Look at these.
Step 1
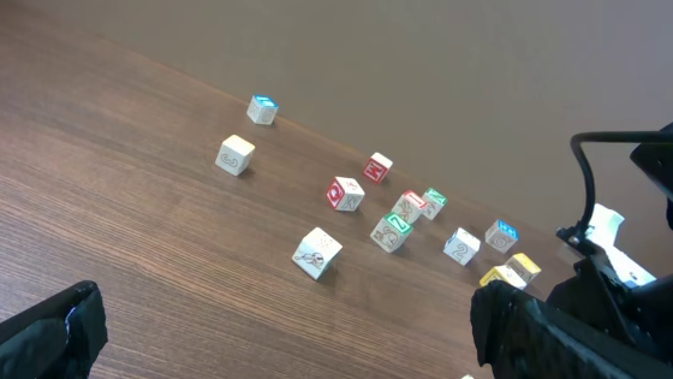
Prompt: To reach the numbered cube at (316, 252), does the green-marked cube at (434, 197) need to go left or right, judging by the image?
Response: left

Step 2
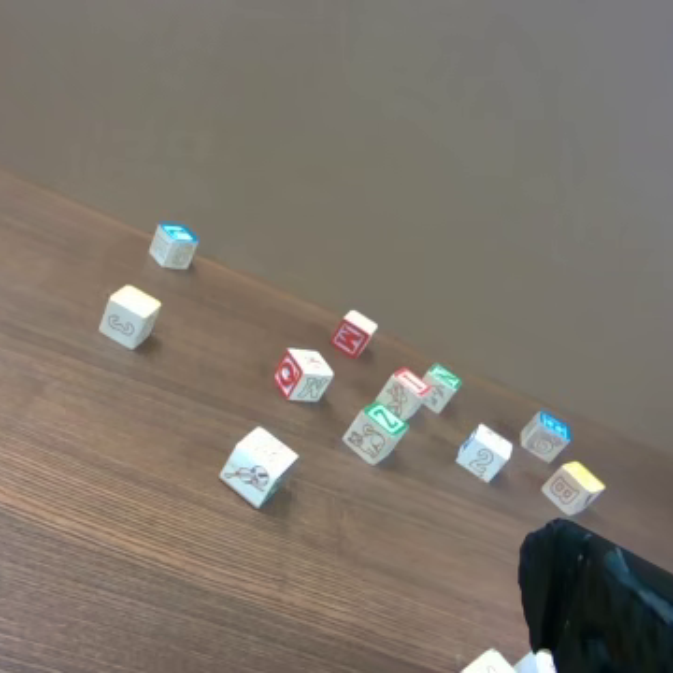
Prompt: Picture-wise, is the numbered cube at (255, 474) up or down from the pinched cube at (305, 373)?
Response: down

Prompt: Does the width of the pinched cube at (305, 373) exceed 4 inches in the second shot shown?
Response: no

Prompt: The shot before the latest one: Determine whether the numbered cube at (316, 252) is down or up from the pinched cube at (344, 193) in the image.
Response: down

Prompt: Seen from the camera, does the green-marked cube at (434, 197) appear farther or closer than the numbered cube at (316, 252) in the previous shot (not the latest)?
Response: farther

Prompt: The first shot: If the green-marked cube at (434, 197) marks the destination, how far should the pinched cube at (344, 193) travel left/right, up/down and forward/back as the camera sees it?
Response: right by 5.4 inches, then down by 0.5 inches, then forward by 3.5 inches

